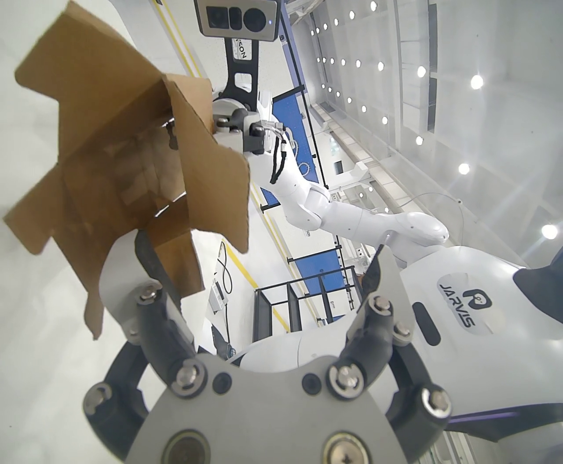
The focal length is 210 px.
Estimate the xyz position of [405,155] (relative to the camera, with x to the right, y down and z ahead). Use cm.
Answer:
(317.3, -186.3, 476.1)

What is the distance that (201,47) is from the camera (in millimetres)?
2266

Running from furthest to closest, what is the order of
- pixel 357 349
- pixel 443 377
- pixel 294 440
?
pixel 443 377 → pixel 357 349 → pixel 294 440

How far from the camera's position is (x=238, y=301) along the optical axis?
6.339 ft

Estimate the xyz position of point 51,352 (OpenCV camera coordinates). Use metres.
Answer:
(-0.212, 0.113, 0.186)

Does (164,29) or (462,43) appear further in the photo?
(462,43)

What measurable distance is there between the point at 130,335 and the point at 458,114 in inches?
191.96

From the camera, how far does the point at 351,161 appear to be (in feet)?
19.209

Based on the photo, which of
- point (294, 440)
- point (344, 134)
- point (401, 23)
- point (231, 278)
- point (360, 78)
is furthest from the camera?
point (344, 134)

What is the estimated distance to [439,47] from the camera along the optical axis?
3001mm

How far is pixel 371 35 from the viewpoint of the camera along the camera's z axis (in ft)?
13.651

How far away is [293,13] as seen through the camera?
448.3 centimetres

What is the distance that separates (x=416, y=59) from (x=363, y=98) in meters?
1.919

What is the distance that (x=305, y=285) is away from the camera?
3741 millimetres

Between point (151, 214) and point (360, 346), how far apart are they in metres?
0.131

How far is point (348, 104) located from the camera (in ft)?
19.625

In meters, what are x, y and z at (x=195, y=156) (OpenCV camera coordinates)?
(-0.031, -0.033, 0.087)

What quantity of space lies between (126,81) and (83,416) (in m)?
0.301

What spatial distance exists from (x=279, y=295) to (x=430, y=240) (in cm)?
246.0

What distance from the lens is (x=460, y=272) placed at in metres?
0.321

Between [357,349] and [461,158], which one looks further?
[461,158]

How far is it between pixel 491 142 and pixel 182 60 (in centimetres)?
437.0

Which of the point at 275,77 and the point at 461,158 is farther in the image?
the point at 461,158
